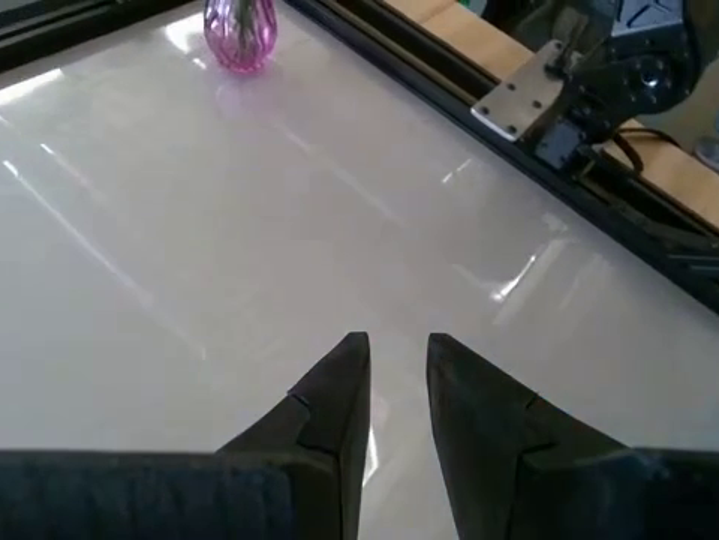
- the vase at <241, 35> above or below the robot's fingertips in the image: above
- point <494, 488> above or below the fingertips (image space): below
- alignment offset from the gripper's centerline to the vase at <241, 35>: 10.8 centimetres to the left and 10.4 centimetres up
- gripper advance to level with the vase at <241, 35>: 34.4 centimetres
